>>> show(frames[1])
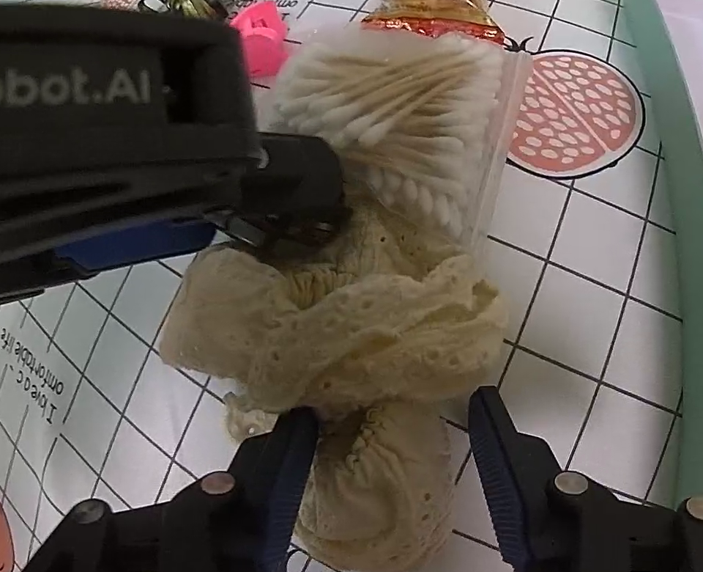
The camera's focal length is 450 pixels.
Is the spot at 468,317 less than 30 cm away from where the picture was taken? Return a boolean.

true

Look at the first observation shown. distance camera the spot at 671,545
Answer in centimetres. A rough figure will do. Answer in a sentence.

The depth is 6 cm.

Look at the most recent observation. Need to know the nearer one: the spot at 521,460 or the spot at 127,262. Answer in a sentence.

The spot at 521,460 is nearer the lens.

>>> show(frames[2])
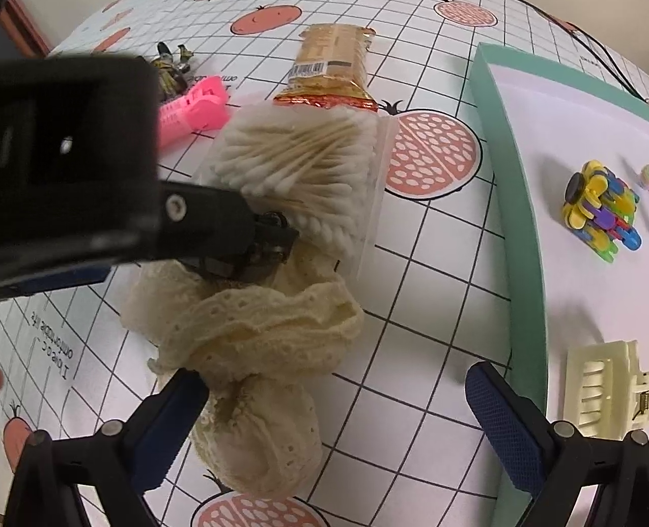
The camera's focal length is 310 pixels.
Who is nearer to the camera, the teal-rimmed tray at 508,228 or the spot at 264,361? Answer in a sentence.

The spot at 264,361 is closer.

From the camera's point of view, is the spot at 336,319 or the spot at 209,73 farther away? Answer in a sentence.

The more distant is the spot at 209,73.

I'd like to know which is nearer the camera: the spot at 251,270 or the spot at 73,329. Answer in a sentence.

The spot at 251,270 is closest.

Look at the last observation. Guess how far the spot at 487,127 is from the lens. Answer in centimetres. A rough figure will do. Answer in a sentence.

That's 15 cm.

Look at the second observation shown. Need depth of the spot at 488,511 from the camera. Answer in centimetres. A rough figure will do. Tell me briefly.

Estimated at 9 cm.

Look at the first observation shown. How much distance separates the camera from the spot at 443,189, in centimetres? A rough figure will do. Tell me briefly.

Maybe 13 cm.

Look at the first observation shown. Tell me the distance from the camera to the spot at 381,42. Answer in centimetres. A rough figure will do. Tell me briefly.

14 cm or so.

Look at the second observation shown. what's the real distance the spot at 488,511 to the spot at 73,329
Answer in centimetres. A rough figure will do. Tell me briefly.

About 24 cm apart.

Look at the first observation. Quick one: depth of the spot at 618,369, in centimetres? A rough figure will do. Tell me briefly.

Estimated at 12 cm.

